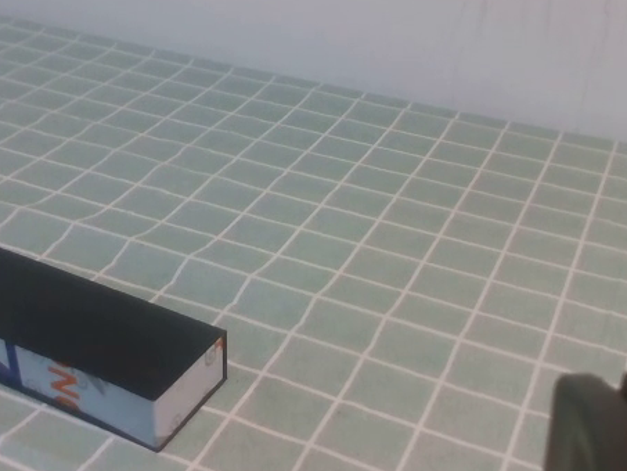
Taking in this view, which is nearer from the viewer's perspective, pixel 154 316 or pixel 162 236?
pixel 154 316

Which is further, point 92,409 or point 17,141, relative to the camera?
point 17,141

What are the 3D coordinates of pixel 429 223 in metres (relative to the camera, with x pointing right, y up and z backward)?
(0.096, 0.010, -0.693)

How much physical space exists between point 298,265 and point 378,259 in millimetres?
62

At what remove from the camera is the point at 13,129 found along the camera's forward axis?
83.0 centimetres

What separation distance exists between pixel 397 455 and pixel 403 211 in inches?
11.26

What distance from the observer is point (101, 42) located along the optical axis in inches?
41.19

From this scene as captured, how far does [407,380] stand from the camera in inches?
20.46

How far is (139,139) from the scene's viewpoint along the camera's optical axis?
2.687 ft

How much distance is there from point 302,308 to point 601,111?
16.11 inches

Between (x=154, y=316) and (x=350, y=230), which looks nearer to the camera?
(x=154, y=316)

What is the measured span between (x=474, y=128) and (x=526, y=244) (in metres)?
0.226

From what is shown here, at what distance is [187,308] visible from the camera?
580 mm

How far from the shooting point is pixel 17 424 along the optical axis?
1.562 ft

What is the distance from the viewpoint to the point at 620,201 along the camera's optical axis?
0.732 metres

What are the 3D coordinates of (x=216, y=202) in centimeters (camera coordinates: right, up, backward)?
(-8.2, 2.8, -71.4)

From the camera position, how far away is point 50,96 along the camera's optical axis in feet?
2.971

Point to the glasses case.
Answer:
[69,334]
